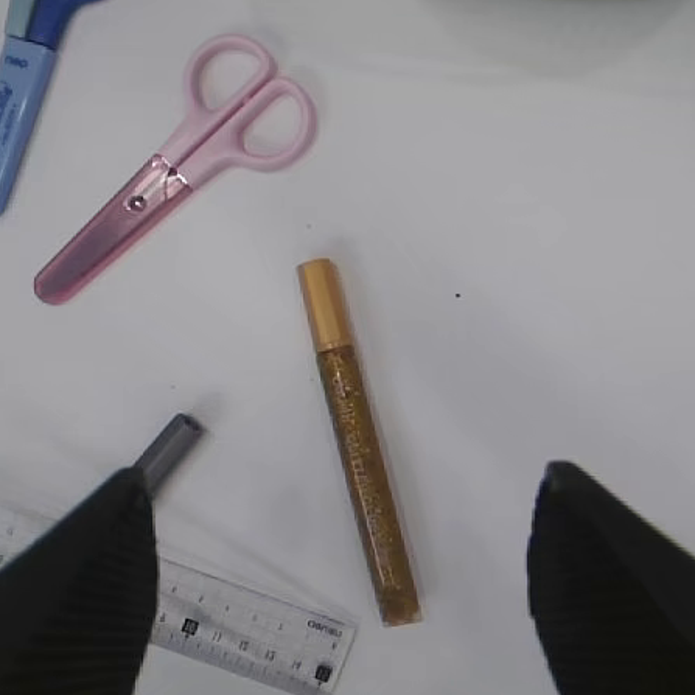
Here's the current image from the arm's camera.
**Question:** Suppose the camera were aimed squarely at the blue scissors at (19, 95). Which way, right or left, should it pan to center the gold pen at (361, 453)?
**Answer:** right

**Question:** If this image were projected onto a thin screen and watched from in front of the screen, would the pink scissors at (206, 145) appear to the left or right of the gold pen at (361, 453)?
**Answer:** left

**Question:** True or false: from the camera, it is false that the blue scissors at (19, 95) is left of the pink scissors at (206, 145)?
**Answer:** false

